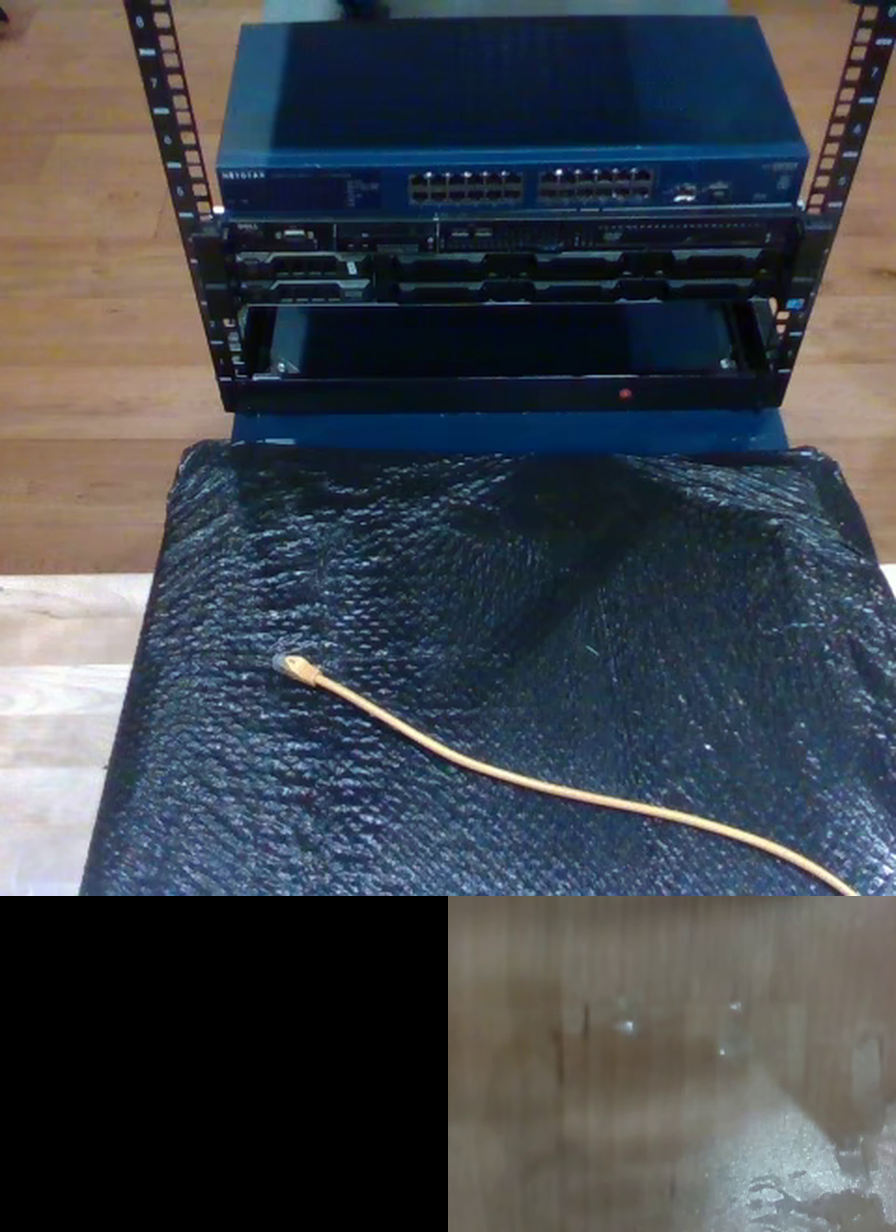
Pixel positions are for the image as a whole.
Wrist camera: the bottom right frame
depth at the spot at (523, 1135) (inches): 6
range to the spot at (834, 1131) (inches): 7
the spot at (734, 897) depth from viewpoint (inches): 6
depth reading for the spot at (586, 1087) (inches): 6
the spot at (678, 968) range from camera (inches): 6
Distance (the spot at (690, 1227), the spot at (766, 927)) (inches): 2
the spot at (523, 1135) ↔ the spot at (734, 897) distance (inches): 2
